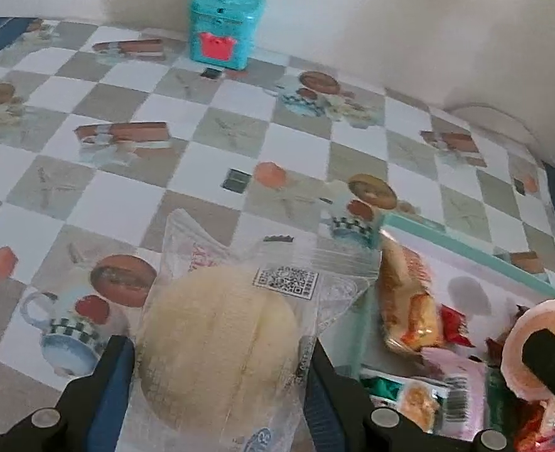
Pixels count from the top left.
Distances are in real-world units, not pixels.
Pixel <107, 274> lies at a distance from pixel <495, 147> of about 0.516 metres.
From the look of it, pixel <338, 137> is 0.412 metres from the camera.
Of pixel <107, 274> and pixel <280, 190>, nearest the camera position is pixel <107, 274>.
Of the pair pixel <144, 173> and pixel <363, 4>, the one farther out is pixel <363, 4>.
